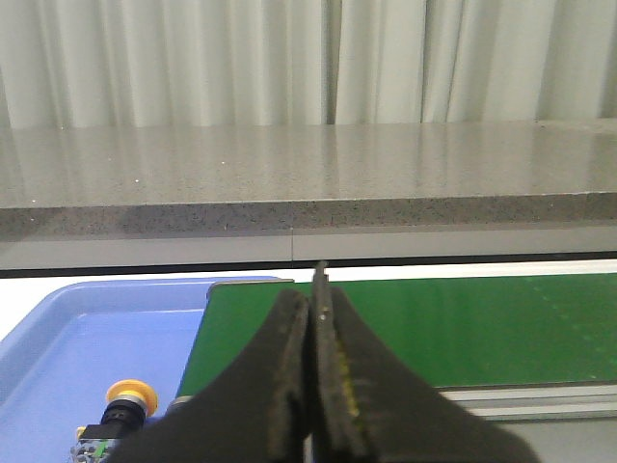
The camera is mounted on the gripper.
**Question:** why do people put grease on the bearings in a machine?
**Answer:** it cuts down friction and wear so the parts turn smoothly.

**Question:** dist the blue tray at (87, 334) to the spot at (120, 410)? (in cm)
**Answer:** 16.6 cm

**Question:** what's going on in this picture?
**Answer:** a dark, blurry gripper is in front of a flat green surface, with a blue tray-like area to the left holding a small part with an orange end, and a speckled grey-brown surface behind.

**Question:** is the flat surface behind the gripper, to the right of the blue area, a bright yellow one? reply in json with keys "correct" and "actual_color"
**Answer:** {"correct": false, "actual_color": "green"}

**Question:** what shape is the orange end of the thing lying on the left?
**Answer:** round, like a disc

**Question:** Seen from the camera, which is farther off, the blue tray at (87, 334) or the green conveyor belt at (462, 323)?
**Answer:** the blue tray

